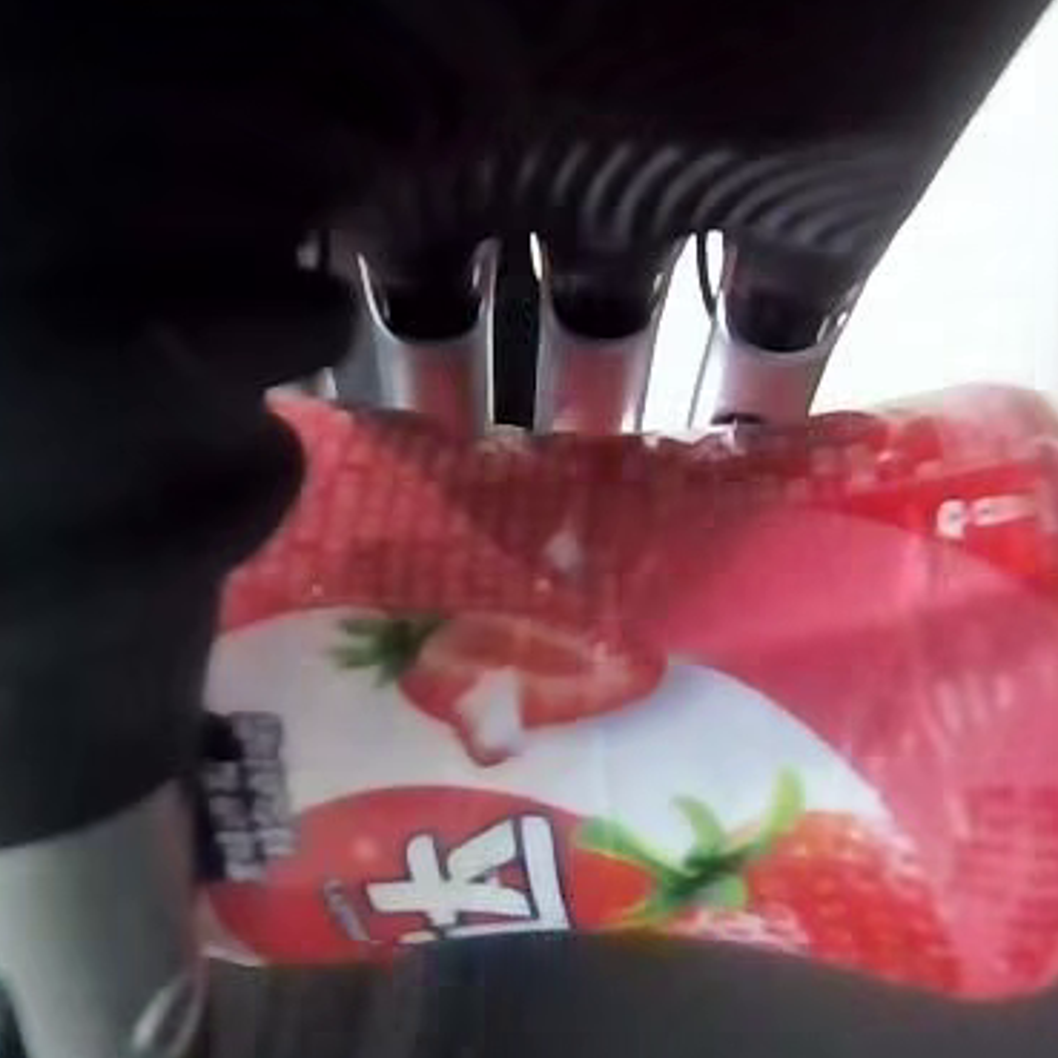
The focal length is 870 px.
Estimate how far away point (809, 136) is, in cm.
6.5
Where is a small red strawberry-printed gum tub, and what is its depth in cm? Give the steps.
Position in the image: (766, 689)
Edge pixels: (661, 932), (686, 443)
Span in the image = sqrt((686 - 661)^2 + (932 - 443)^2) = 490 px
Real span: about 5.2 cm
Distance = focal length * real span / span in the image = 870 * 5.2 / 490 = 9.2 cm
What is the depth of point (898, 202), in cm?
7.6
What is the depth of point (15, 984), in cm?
6.9
